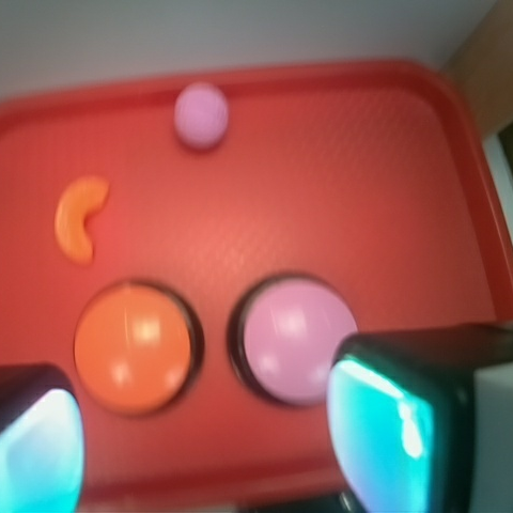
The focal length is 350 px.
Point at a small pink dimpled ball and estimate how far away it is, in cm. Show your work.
Location: (201, 111)
Opposite edges: (174, 116), (228, 116)
Apparent size = 228 − 174 = 54 px
Physical size ≈ 3.9 cm
Distance = focal length × physical size ÷ apparent size = 350 × 3.9 ÷ 54 = 25.3 cm
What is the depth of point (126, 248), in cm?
25.8
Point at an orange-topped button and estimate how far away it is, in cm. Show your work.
Location: (135, 339)
Opposite edges: (135, 284), (135, 413)
Apparent size = 413 − 284 = 129 px
Physical size ≈ 8.2 cm
Distance = focal length × physical size ÷ apparent size = 350 × 8.2 ÷ 129 = 22.2 cm
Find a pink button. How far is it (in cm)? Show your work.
Location: (296, 321)
Opposite edges: (265, 391), (316, 282)
Apparent size = √((316 − 265)² + (391 − 282)²) = 120 px
Physical size ≈ 7.9 cm
Distance = focal length × physical size ÷ apparent size = 350 × 7.9 ÷ 120 = 23.0 cm
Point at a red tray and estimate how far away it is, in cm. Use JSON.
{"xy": [346, 176], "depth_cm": 26.9}
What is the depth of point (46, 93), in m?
0.27
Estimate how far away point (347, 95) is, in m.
0.28
